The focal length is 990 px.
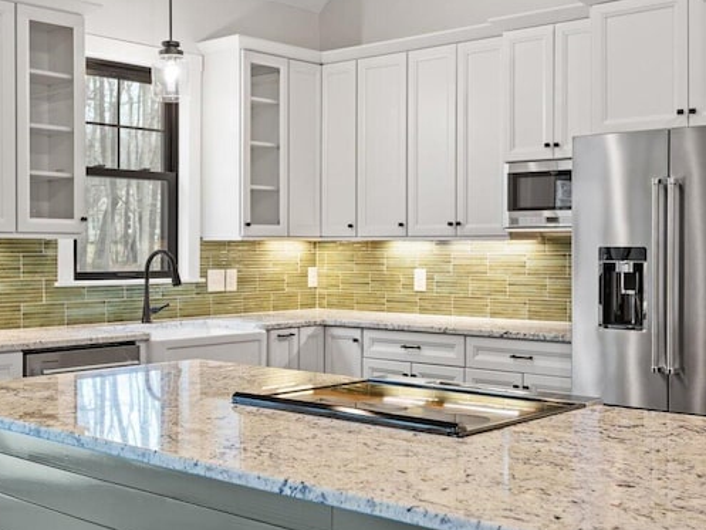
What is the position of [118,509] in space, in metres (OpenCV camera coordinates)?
(-0.51, 0.53, 2.13)

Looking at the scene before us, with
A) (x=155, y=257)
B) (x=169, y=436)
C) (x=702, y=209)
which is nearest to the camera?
(x=169, y=436)

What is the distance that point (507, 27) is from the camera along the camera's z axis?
4892 mm

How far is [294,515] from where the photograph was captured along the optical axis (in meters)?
1.79

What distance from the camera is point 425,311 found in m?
5.82

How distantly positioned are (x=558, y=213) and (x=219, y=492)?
122 inches

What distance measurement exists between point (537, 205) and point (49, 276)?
241 centimetres

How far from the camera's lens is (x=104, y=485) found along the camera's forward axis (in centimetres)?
217

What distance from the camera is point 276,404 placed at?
229 cm

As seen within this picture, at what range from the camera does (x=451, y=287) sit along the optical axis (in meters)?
5.71

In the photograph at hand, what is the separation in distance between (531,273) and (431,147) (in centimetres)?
87

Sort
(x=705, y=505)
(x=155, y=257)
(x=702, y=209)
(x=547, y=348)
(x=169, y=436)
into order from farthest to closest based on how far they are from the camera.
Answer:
(x=155, y=257), (x=547, y=348), (x=702, y=209), (x=169, y=436), (x=705, y=505)

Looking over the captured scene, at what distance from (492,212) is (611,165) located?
102cm

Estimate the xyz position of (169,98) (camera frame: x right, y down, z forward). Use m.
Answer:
(-0.63, -0.57, 3.41)

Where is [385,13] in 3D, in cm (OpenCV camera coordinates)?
(20, -152, 598)

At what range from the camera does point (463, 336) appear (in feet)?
16.0

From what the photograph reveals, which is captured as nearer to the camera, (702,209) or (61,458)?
(61,458)

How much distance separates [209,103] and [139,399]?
132 inches

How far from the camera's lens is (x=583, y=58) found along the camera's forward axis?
4.65m

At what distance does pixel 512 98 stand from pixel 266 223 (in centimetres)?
154

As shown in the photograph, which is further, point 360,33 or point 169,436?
point 360,33

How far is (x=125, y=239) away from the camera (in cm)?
529
